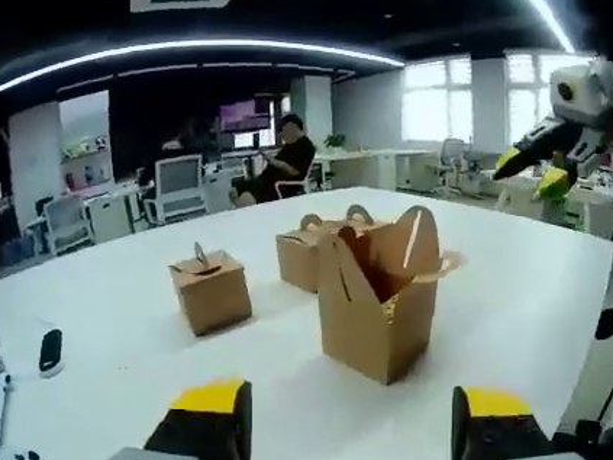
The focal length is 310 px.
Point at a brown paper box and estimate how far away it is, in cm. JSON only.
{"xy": [297, 245], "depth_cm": 49.6}
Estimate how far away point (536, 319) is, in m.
0.382
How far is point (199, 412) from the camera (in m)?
0.079
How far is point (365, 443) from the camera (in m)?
0.233
